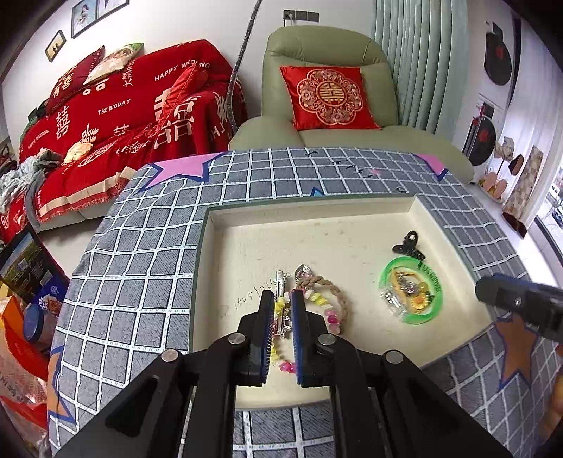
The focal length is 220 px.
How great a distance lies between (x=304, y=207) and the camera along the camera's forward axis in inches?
10.33

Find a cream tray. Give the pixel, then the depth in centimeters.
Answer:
(352,211), 27.5 centimeters

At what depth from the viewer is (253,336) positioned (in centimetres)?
7.6

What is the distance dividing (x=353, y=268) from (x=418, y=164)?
0.381 m

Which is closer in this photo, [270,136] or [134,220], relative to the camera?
[134,220]

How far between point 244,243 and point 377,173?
28.5 centimetres

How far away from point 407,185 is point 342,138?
51.3cm

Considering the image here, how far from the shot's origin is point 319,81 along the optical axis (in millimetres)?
787

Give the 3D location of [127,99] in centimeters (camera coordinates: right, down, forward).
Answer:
(-104.0, -94.1, 92.9)

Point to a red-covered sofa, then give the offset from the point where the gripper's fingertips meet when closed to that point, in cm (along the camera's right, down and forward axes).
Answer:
(123, 116), offset (-107.6, -86.7, 84.3)

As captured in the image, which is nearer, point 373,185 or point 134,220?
point 134,220

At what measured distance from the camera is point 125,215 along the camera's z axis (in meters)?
0.291

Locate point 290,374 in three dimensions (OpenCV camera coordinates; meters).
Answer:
(0.006, 0.107, 0.152)

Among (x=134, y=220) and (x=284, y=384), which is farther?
(x=134, y=220)

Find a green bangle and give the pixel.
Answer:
[410, 292]

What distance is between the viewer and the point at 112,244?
24.3cm

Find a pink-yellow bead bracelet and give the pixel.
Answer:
(333, 317)

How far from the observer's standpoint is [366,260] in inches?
9.04

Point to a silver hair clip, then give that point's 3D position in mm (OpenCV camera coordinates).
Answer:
[280, 282], at (-3, 39, 204)

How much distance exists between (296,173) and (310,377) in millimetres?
334

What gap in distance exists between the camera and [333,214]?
0.275 metres

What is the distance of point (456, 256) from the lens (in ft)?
0.655

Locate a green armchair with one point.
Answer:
(328, 49)
